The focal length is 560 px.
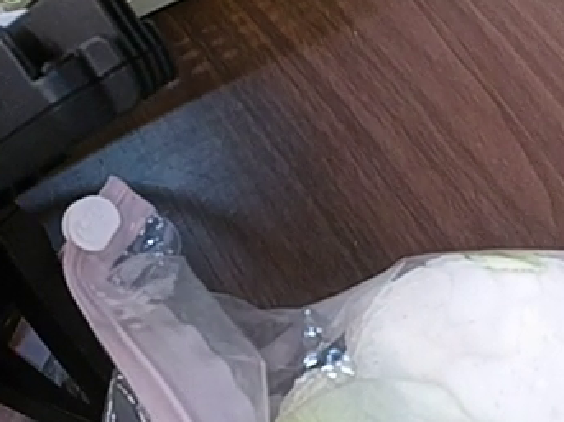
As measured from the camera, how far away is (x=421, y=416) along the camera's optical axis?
11.9 cm

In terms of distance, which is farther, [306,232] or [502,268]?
[306,232]

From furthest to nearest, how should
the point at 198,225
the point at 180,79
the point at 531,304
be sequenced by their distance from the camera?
the point at 180,79, the point at 198,225, the point at 531,304

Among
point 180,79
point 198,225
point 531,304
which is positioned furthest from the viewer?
point 180,79

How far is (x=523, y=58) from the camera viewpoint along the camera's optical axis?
255 millimetres

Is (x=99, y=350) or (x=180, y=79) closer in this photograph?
(x=99, y=350)

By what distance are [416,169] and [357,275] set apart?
0.173 feet

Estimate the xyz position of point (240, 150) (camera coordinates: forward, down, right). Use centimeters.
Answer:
(23.0, -2.5, -1.7)

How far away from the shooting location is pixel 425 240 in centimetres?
21.5

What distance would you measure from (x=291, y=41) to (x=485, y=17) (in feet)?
0.338

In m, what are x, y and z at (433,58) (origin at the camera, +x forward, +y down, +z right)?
(0.252, -0.072, 0.072)

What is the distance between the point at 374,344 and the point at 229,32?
17.7cm

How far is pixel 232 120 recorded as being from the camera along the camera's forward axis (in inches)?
9.28

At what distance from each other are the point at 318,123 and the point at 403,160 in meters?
0.039

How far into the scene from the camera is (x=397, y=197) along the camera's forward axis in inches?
8.77

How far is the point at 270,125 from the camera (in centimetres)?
23.5

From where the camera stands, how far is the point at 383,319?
136 mm

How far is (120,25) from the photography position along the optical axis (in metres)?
0.083

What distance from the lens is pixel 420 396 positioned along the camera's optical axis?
0.122m

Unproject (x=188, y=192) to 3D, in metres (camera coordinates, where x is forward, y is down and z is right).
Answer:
(0.222, -0.007, -0.037)

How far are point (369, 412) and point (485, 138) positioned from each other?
15.6 cm

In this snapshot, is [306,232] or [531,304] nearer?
[531,304]
